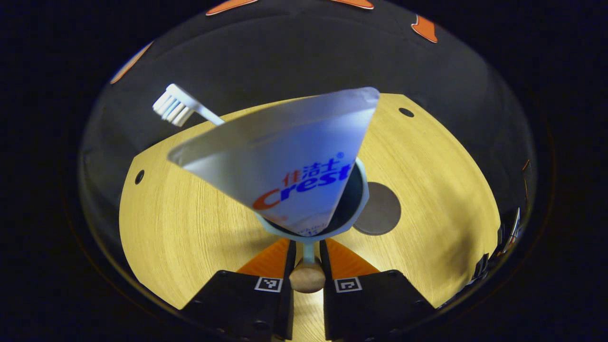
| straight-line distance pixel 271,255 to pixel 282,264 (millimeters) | 14 |
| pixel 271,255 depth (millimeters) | 99 |
